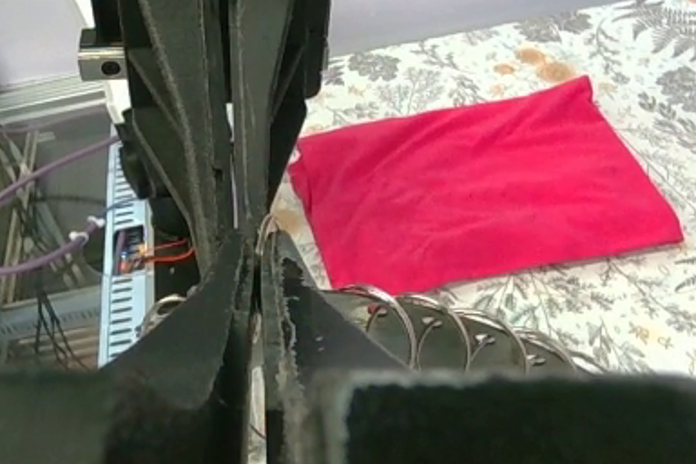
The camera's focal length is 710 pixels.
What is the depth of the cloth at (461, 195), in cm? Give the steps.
True size ≈ 29.3 cm
Opposite edges: (312, 227), (633, 159)
Size in pixels = √((633 - 312)² + (227 - 159)²) = 328 px
Depth = focal length · true size / size in pixels = 710 · 29.3 / 328 = 63.4 cm
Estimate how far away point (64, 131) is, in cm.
82.6
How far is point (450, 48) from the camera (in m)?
0.82
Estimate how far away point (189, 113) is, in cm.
16.9
